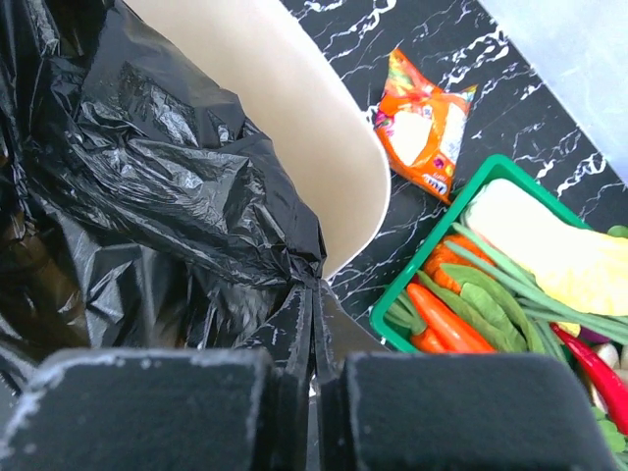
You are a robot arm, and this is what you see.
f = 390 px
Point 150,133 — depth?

14.8cm

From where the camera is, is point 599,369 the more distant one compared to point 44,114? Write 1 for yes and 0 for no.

1

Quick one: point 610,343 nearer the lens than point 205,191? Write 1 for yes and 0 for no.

0

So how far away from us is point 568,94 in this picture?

50.9cm

